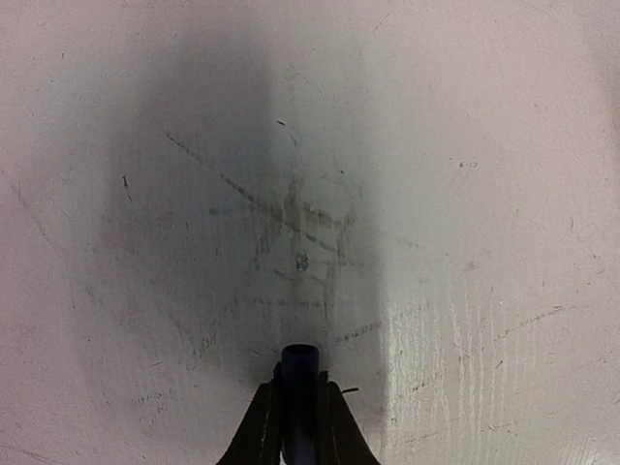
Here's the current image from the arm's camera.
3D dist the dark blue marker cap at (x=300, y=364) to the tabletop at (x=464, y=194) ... 74 millimeters
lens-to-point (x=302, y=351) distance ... 92 millimeters
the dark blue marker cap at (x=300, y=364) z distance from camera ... 88 millimeters
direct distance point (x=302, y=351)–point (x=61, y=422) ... 109 millimeters
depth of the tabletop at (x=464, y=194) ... 100 millimeters
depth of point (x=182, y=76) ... 96 millimeters
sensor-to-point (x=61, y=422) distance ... 94 millimeters
